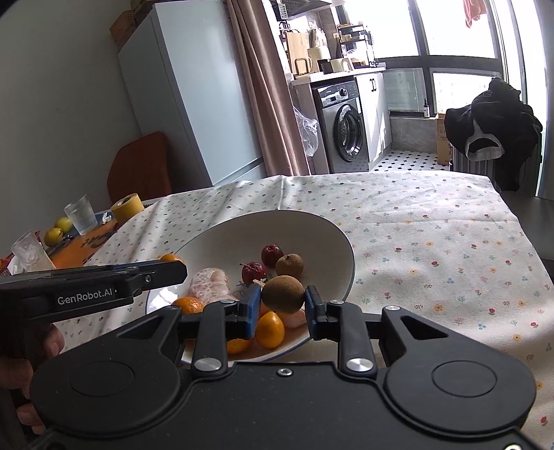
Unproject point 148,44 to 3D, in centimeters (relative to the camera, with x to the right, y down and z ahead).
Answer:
(-57.6, -77.6, 77.1)

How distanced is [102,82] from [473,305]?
5.259 feet

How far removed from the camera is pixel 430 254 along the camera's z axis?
9.28 inches

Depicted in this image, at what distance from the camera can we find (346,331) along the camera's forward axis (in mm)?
75

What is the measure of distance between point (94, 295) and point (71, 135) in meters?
1.362

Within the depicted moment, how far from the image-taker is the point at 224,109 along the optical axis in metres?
1.019

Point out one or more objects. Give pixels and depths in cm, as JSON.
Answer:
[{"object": "brown round fruit", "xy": [283, 294], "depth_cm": 12.8}]

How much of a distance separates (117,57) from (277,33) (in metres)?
0.883

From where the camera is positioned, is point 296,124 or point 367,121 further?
point 367,121

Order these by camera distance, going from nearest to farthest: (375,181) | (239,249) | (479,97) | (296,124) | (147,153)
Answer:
(239,249) → (375,181) → (479,97) → (147,153) → (296,124)

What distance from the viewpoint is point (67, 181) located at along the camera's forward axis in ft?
3.080

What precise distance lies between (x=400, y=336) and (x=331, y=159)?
169.8cm

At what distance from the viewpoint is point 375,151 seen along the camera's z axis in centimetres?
216.9

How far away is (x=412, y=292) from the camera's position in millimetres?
206

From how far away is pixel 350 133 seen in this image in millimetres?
1771

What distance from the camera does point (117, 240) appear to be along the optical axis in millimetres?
442

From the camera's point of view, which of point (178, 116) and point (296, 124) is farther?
point (296, 124)

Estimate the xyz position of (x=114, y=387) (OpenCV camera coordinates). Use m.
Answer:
(-0.038, 0.036, 0.040)
